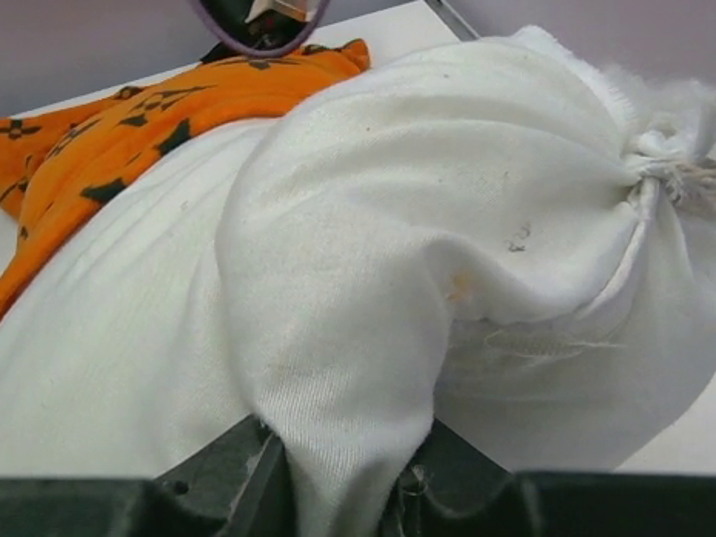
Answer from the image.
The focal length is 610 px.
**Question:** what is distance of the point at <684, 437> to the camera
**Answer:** 15.7 inches

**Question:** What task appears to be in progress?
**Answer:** The gripper appears to be grasping and handling a piece of cloth.

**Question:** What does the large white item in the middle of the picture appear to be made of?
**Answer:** Woven fabric

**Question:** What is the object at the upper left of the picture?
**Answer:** Orange cloth with a dark pattern

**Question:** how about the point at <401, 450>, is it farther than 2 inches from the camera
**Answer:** yep

